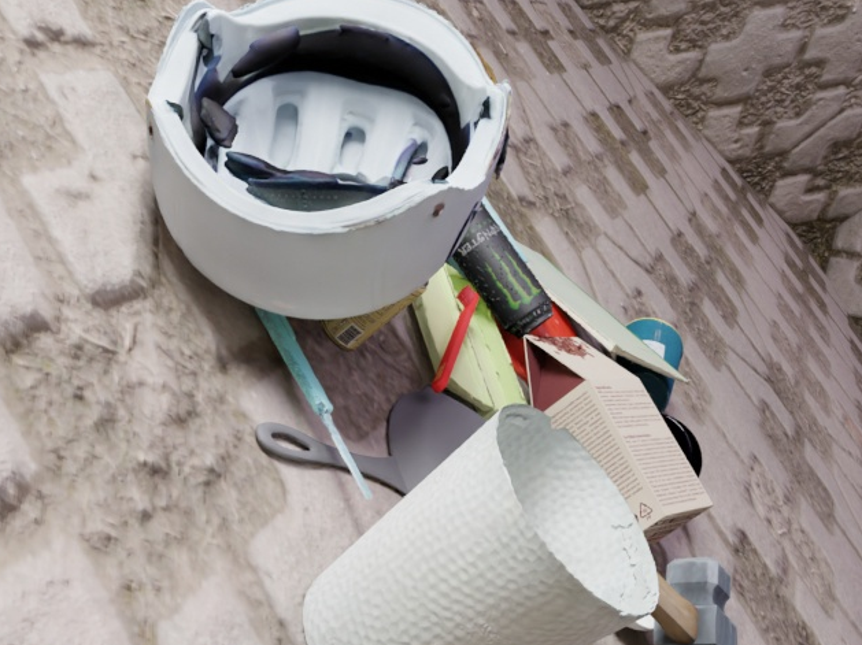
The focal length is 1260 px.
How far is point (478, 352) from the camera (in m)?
1.092
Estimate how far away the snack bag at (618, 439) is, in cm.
114.6
